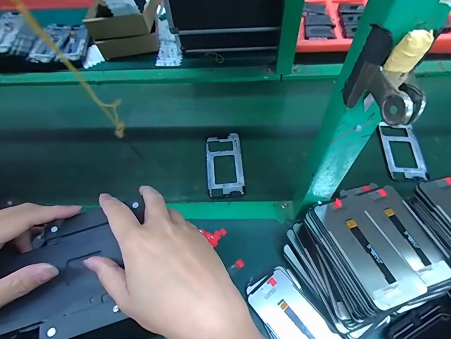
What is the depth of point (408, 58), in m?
0.181
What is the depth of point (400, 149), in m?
0.576
